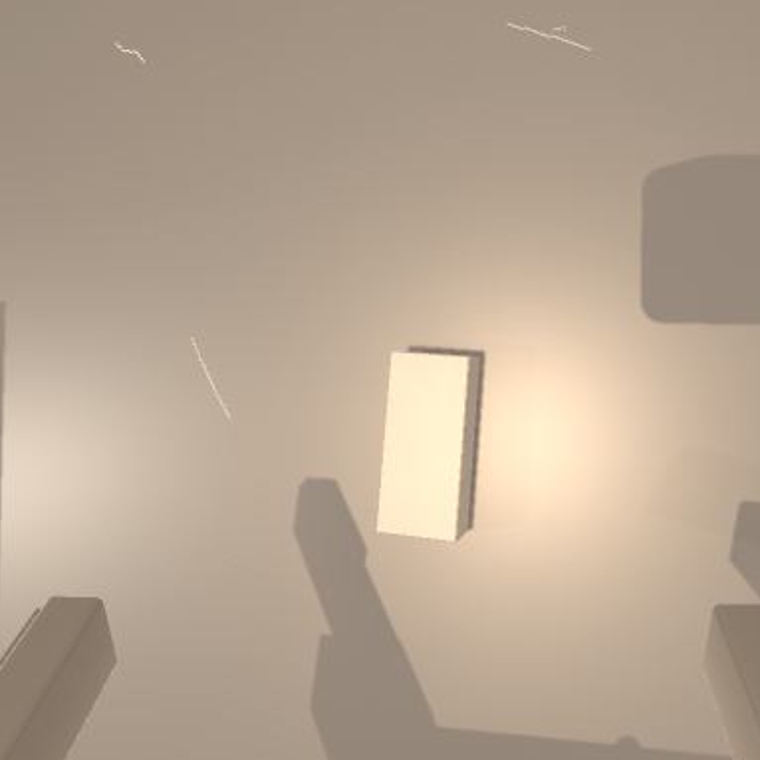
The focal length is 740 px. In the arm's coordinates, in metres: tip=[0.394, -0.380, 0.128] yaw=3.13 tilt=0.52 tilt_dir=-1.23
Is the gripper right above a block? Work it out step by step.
Block: pixel (427, 445)
Spot straight below the gripper: (488, 533)
Gap right in the picture ≈ -0.014 m
Gap up in the picture ≈ 0.026 m
Picture right, in the arm's axes = (cos(yaw), sin(yaw)) = (cos(3.13), sin(3.13)) = (-1.000, 0.012)
Picture up, in the arm's axes = (-sin(yaw), cos(yaw)) = (-0.012, -1.000)
Move = gap right * picture right + gap up * picture up = -0.014 * (-1.000, 0.012) + 0.026 * (-0.012, -1.000) = (0.014, -0.026) m
Target = tip + move = (0.394, -0.380) + (0.014, -0.026) = (0.408, -0.406) m
Length of the move = sqrt(0.014^2 + (-0.026)^2) = 0.030 m
Lined up (within 0.02 m)? 0.030 >= 0.02, so no
